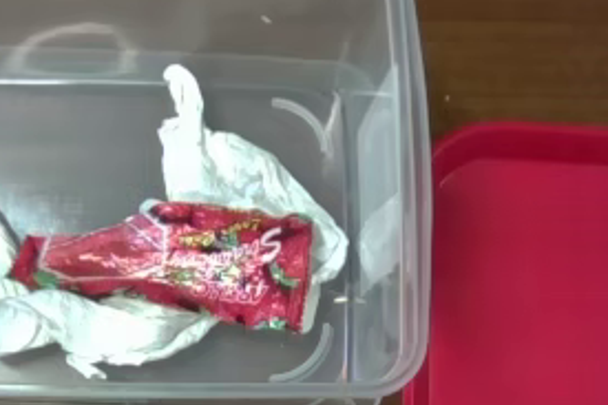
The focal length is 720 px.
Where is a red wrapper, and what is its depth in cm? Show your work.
Pixel: (211, 257)
Edge pixels: (25, 239), (308, 275)
Apparent span = sqrt((308 - 25)^2 + (275 - 239)^2) = 285 px
Physical span ≈ 13.6 cm
Depth = focal length * physical span / apparent span = 720 * 13.6 / 285 = 34.4 cm
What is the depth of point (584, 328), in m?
0.34
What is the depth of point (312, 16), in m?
0.33
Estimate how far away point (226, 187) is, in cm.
34.2
